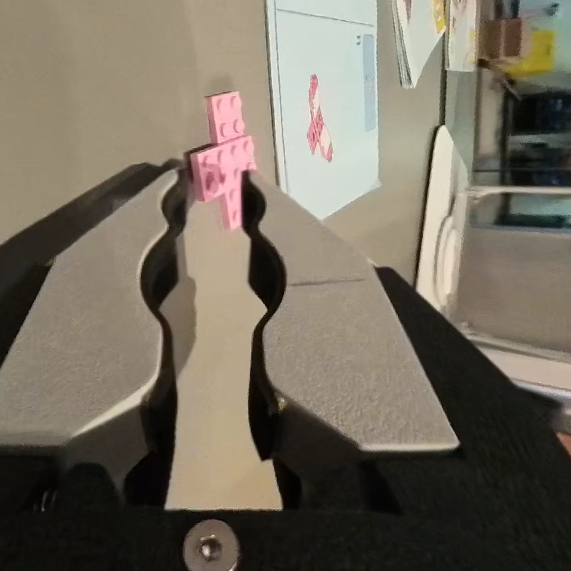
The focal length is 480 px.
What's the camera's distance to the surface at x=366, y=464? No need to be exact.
7 cm or so.

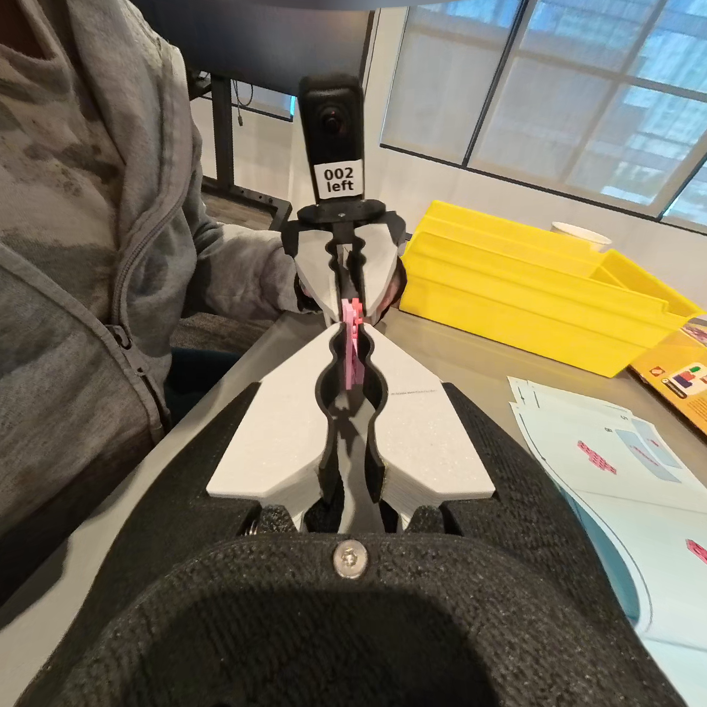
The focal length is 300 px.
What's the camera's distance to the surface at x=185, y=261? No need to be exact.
25 cm or so.

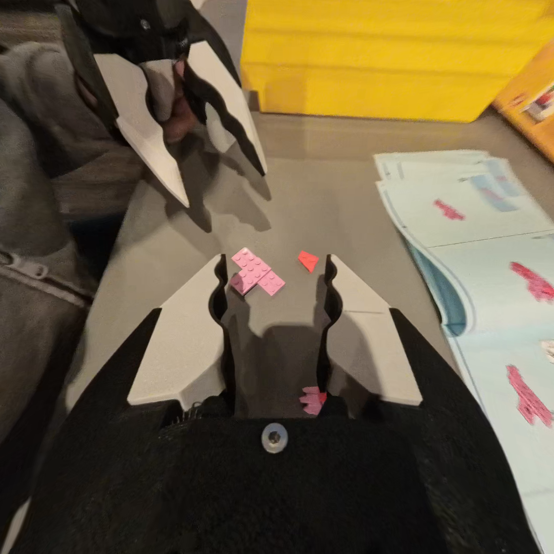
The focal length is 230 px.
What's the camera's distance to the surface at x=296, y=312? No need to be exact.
18 cm or so.

